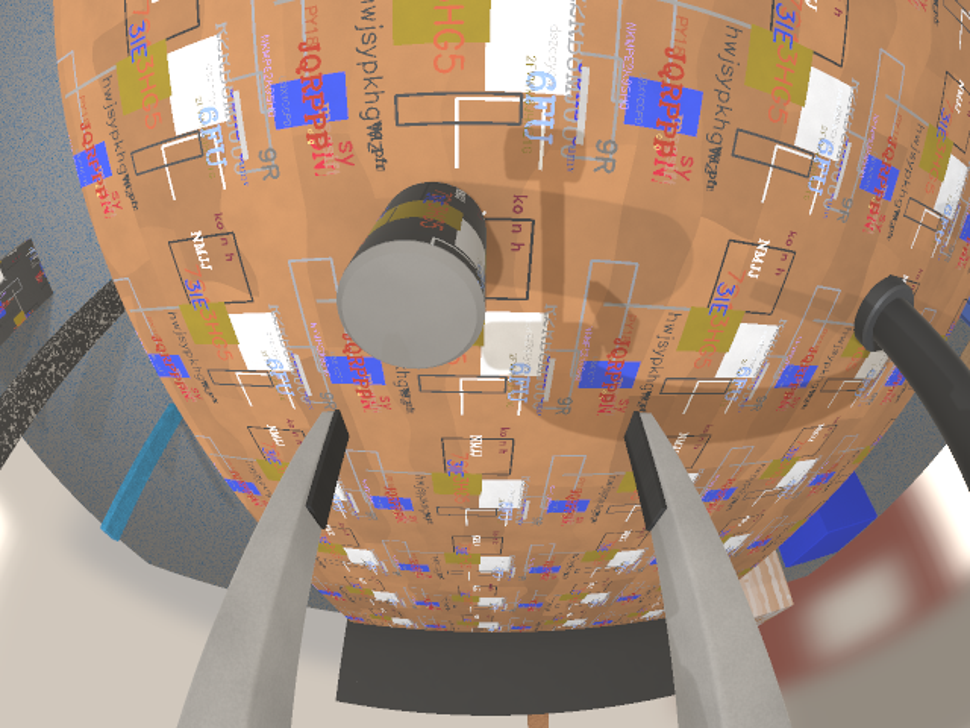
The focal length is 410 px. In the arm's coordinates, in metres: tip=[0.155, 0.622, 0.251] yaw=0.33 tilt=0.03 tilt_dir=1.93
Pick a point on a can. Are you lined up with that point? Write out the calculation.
Can: pixel (419, 279)
Where the gripper would land: (487, 228)
Gap right in the image ≈ -0.031 m
Gap up in the image ≈ 0.018 m, after correcting for the viewing angle (in raw pixels, the point is below the landing spot)
Image right, in the arm's axes = (cos(yaw), sin(yaw)) = (cos(0.33), sin(0.33)) = (0.946, 0.324)
Image up, in the arm's axes = (-sin(yaw), cos(yaw)) = (-0.324, 0.946)
Move = gap right × image right + gap up × image up = -0.031 × (0.946, 0.324) + 0.018 × (-0.324, 0.946) = (-0.035, 0.007) m
Target = tip + move = (0.155, 0.622) + (-0.035, 0.007) = (0.120, 0.629) m
Distance to move = √((-0.035)² + 0.007²) = 0.036 m
Lined up (within 0.02 m)? 0.036 ≥ 0.02, so no
